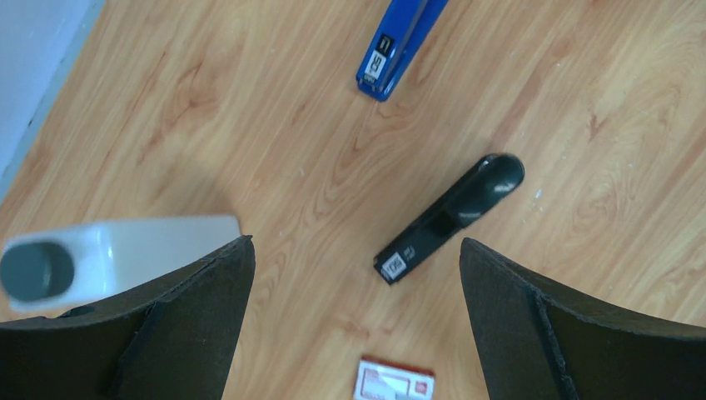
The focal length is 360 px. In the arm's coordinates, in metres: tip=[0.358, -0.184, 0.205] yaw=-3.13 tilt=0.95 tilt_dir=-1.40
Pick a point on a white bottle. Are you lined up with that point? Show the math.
White bottle: at (141, 247)
Going straight down, the gripper lands at: (400, 230)
Offset right in the picture ≈ -0.153 m
Offset up in the picture ≈ -0.009 m
Picture right, in the arm's axes = (cos(yaw), sin(yaw)) = (cos(-3.13), sin(-3.13)) = (-1.000, -0.012)
Picture up, in the arm's axes = (-sin(yaw), cos(yaw)) = (0.012, -1.000)
Move = offset right × picture right + offset up × picture up = -0.153 × (-1.000, -0.012) + (-0.009) × (0.012, -1.000) = (0.153, 0.011) m
Target = tip + move = (0.358, -0.184) + (0.153, 0.011) = (0.511, -0.173) m
Length of the move = √(0.153² + 0.011²) = 0.153 m
Lined up (within 0.02 m)? 0.153 ≥ 0.02, so no
